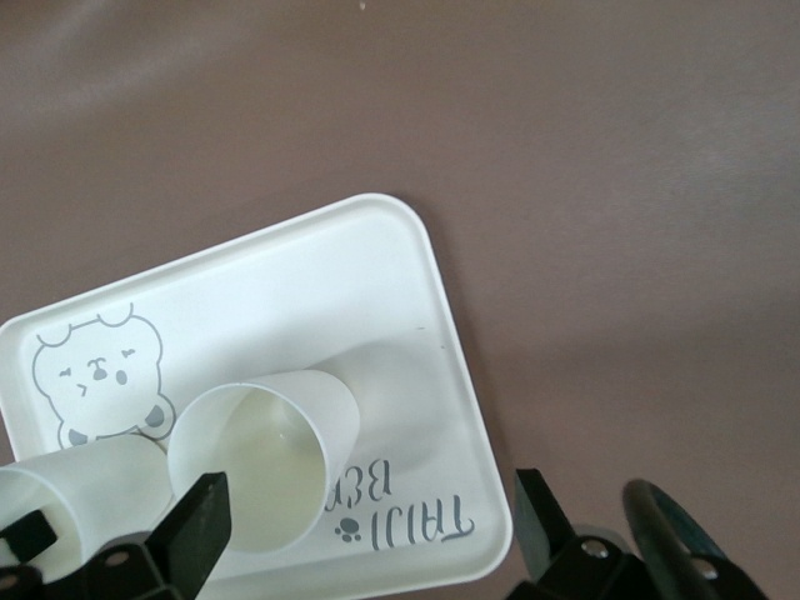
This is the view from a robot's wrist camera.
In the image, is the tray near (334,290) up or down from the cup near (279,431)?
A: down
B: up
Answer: B
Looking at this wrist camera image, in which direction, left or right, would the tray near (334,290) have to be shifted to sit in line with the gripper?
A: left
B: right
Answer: B
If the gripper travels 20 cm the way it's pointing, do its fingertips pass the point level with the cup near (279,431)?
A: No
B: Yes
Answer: B
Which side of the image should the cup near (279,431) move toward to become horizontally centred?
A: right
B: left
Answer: A
